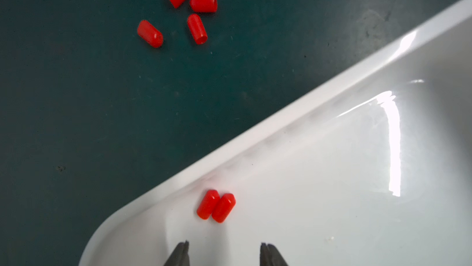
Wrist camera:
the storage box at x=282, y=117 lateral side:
right
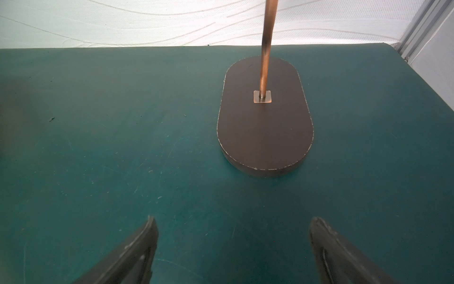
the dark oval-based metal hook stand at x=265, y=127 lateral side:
right
